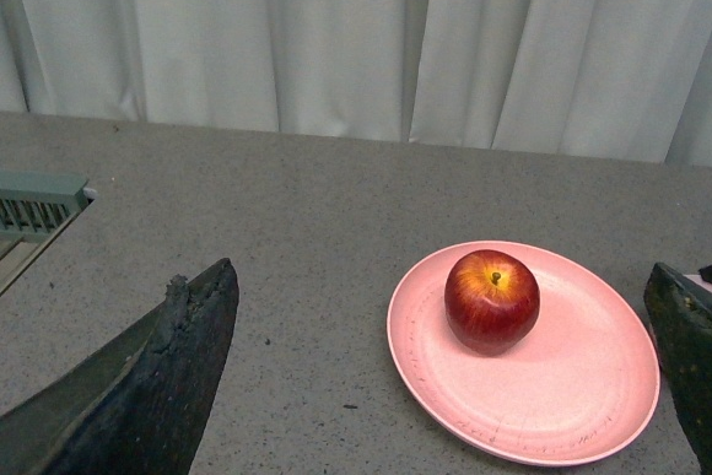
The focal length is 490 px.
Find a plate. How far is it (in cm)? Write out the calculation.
Location: (553, 378)
Endpoints: (391, 301), (655, 406)
Apparent span = sqrt((655 - 391)^2 + (406 - 301)^2) = 284 px
Real span: about 22.2 cm
Depth = focal length * real span / apparent span = 490 * 22.2 / 284 = 38.3 cm
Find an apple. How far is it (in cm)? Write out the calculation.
Location: (491, 302)
Endpoints: (454, 265), (525, 336)
Apparent span = sqrt((525 - 454)^2 + (336 - 265)^2) = 100 px
Real span: about 8.0 cm
Depth = focal length * real span / apparent span = 490 * 8.0 / 100 = 39.2 cm
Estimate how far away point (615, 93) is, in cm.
68.3
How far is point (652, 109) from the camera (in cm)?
70.0
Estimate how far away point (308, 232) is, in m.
0.556
